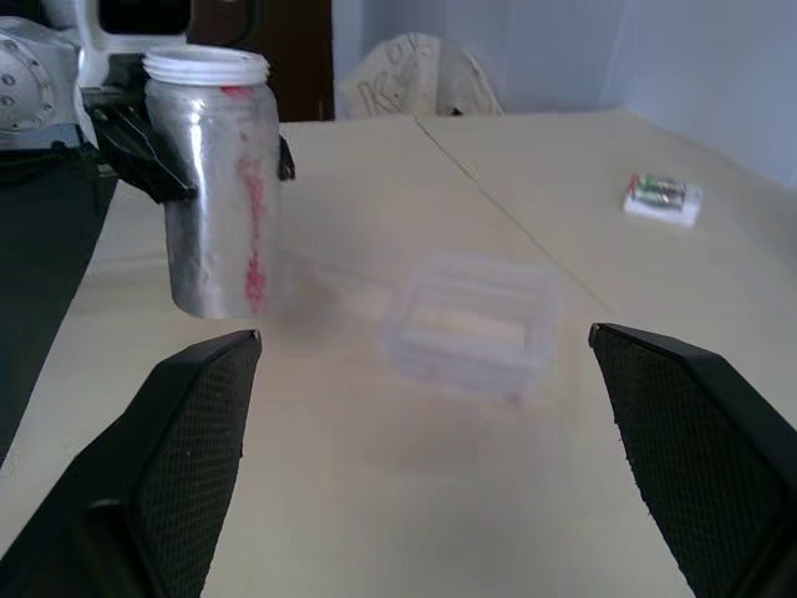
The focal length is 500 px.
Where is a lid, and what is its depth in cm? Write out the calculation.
Position in the image: (183, 65)
Edges: (143, 65), (268, 65)
Apparent size = 268 − 143 = 125 px
Actual size ≈ 4.8 cm
Depth = focal length × actual size / apparent size = 500 × 4.8 / 125 = 19.2 cm
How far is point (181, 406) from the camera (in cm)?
6.6
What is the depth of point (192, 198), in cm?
20.8
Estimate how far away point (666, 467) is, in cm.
7.6
